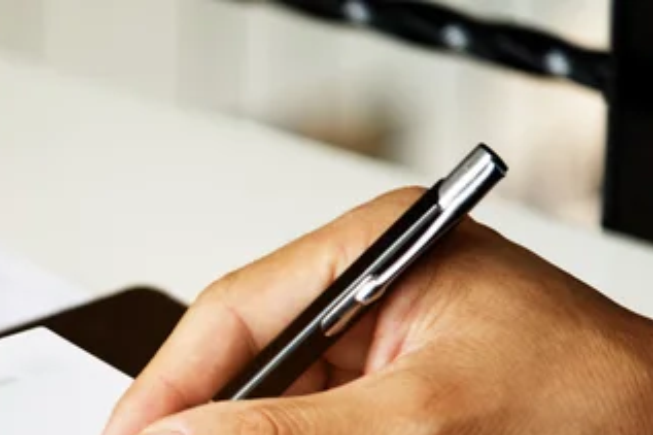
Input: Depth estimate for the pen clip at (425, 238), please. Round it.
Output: 69 cm
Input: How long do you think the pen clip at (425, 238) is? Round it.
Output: 5 cm
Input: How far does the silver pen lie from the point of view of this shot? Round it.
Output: 69 cm
